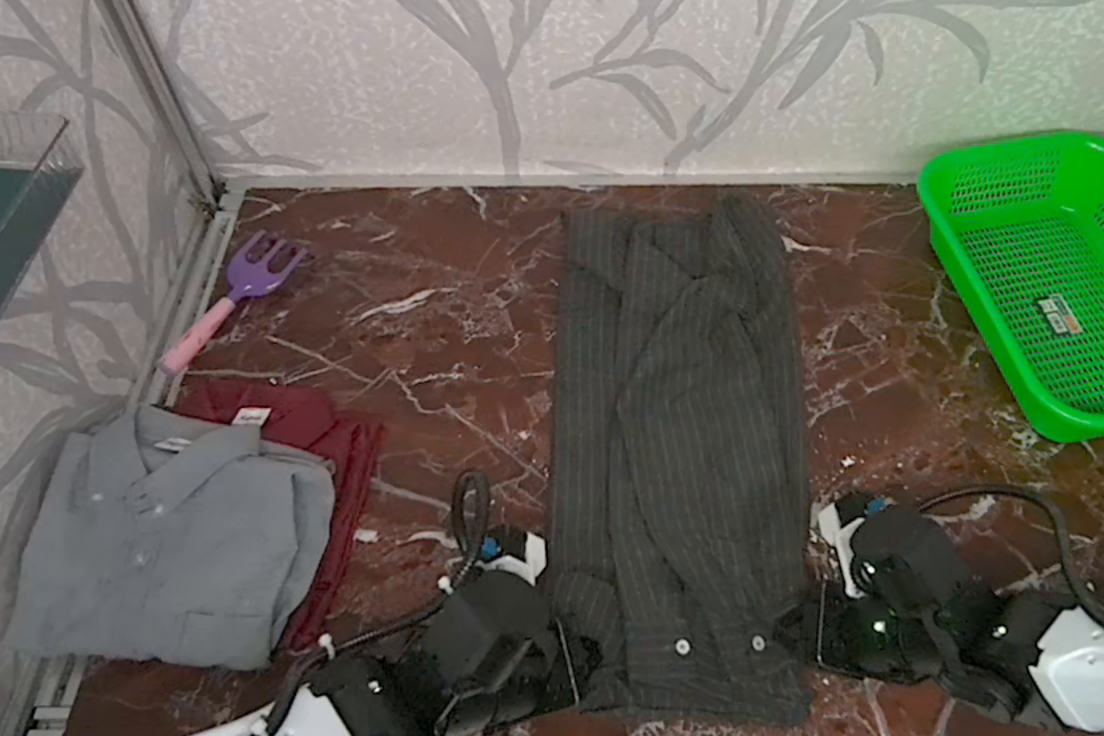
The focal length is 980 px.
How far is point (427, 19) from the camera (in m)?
1.109
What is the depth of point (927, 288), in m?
1.152
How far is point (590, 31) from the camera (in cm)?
112.6
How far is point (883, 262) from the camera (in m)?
1.185
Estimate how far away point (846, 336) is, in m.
1.108
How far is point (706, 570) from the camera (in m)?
0.915
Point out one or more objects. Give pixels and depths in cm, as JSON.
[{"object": "purple pink toy rake", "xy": [260, 274], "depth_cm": 114.2}, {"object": "maroon folded shirt", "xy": [206, 398], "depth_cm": 102.5}]
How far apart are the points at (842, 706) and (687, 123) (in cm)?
69.1
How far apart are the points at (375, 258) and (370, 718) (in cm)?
65.2
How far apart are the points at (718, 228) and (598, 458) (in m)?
0.310
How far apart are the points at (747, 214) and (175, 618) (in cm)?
73.6
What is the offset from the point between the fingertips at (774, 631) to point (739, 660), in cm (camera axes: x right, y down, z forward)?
-3.1, 2.4, -0.6
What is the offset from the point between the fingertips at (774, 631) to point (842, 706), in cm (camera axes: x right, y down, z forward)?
5.5, 5.6, -2.3
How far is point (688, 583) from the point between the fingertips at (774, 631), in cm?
8.5
